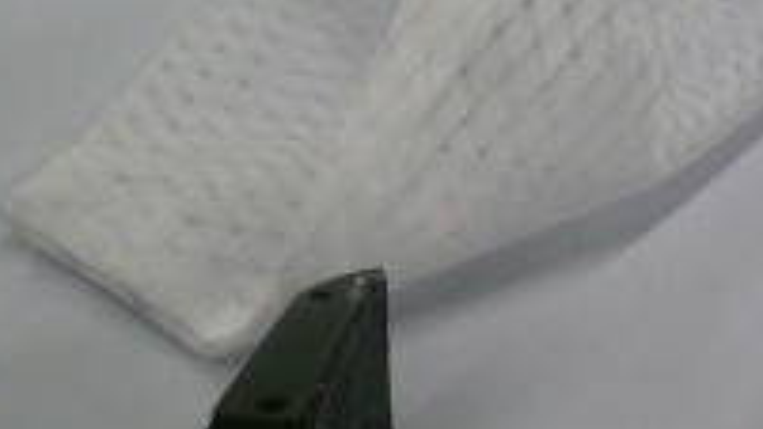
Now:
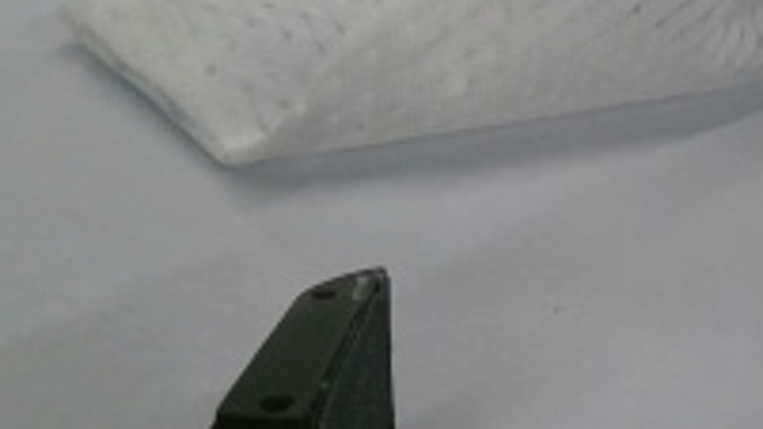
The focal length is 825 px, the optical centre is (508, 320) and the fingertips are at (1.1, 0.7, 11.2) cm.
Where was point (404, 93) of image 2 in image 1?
[382, 252]
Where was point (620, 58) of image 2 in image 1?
[610, 158]
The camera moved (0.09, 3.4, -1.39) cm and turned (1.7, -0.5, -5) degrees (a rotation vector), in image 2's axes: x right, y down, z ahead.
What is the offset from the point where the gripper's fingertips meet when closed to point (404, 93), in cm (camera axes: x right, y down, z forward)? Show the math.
Same point in image 1: (382, 252)
Lens distortion: small
With the camera's turn undone = (382, 252) rotated by (-1.7, 0.5, 5) degrees = (395, 266)
Shift in y = 266 − 93 = 173 px
Pixels from centre = 266 − 320 = -54 px
Depth = (focal length × move down − pixels from centre × move ahead) ÷ shift = (825 × 3.4 − (-54) × (-1.39)) ÷ 173 = (2805 − 75.06) ÷ 173 = 2729.94 ÷ 173 = 15.8 cm
Right of the camera = (x − centre x) × depth ÷ focal length = (404 − 508) × 15.8 ÷ 825 = -2.0 cm
Down from the camera = (y − centre y) × depth ÷ focal length = (93 − 320) × 15.8 ÷ 825 = -4.3 cm
From the fingertips = (right, down, depth) − fingertips = (-2.0, -4.3, 15.8) − (1.1, 0.7, 11.2) = (-3.1, -5.0, 4.6) cm
Between the fingers? no
